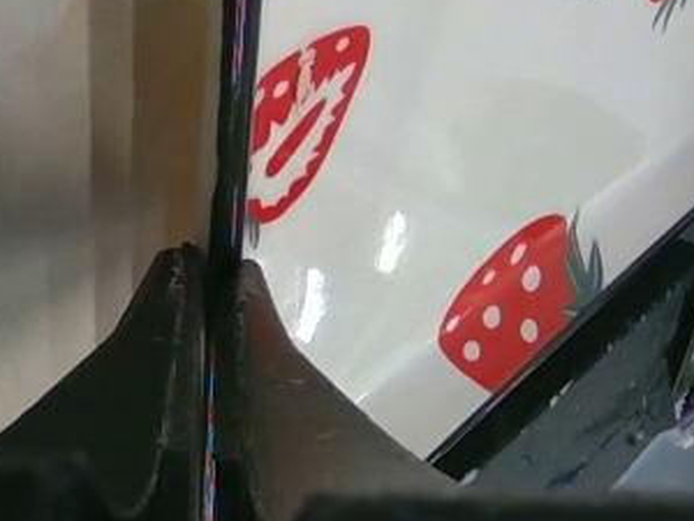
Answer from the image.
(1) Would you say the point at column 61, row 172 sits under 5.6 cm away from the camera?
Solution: no
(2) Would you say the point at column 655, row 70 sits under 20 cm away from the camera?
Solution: no
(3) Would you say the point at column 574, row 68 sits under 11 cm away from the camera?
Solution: no
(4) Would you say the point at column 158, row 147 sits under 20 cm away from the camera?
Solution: yes
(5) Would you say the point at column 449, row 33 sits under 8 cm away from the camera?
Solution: no
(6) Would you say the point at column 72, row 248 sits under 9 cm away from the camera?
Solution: no
